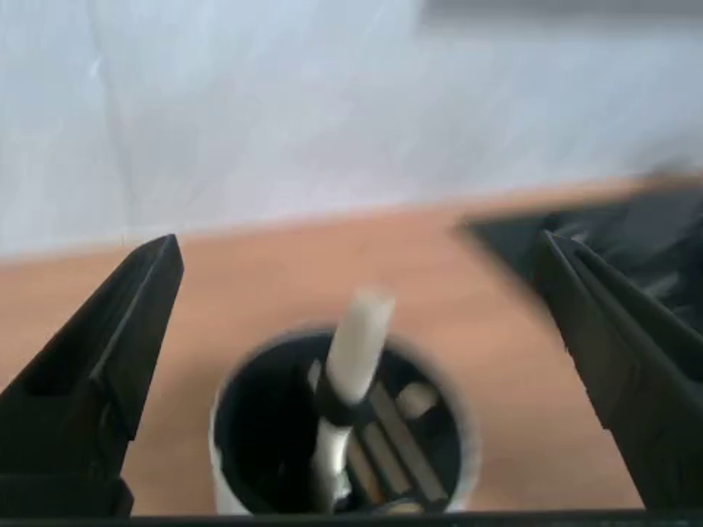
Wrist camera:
Prompt: Please verify whether the lens is less than 70 in from pixel [462, 154]. Yes or no?
Response: yes

Prompt: Find the depth of pixel [106, 204].
Response: ~25.9 in

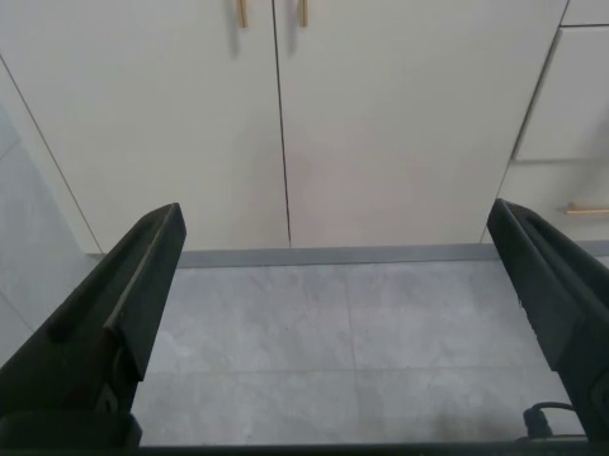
Prompt: Please verify whether the lens is less than 20 in from pixel [335, 347]. Yes or no?
Response: no

Prompt: Find the depth of pixel [437, 380].
Response: ~32.2 in

